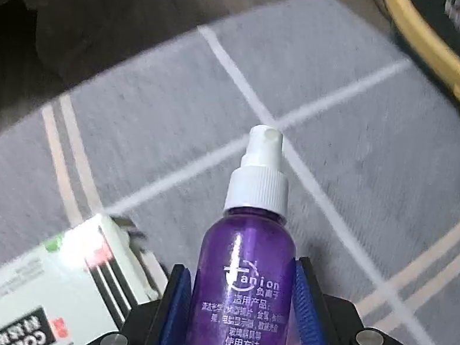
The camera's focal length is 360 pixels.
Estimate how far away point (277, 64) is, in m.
0.246
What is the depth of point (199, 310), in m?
0.101
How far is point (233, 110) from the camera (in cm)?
22.8
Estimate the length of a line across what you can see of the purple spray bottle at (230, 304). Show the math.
Real size: about 2.9 cm
Opposite edges: (192, 298), (289, 315)
Size in the image = sqrt((289 - 192)^2 + (315 - 298)^2) = 98 px
